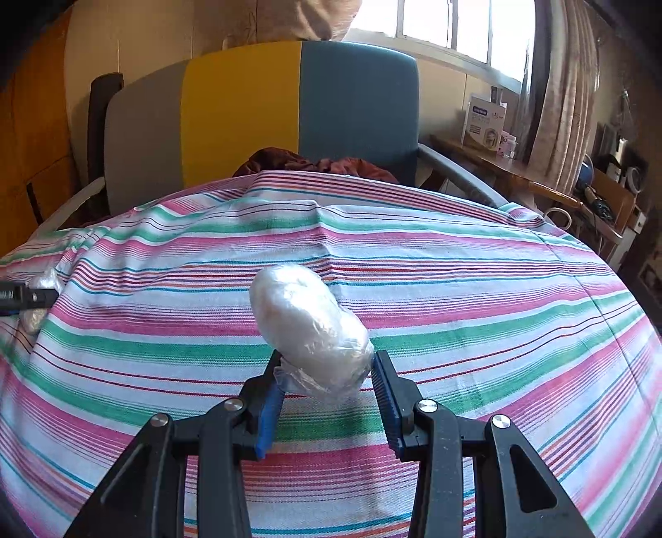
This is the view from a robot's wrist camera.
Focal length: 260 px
What depth does the camera see the white box at (484, 120) at in cm?
Answer: 66.5
What's the range from the camera to the surface at (243, 253) in cm?
Answer: 20.1
I'd like to know the distance between the white box at (484, 120) and the surface at (461, 471). (in cm)
Answer: 107.4
Which of the surface at (459, 253) and the surface at (347, 441) is at the greater distance from the camera?
Answer: surface at (459, 253)
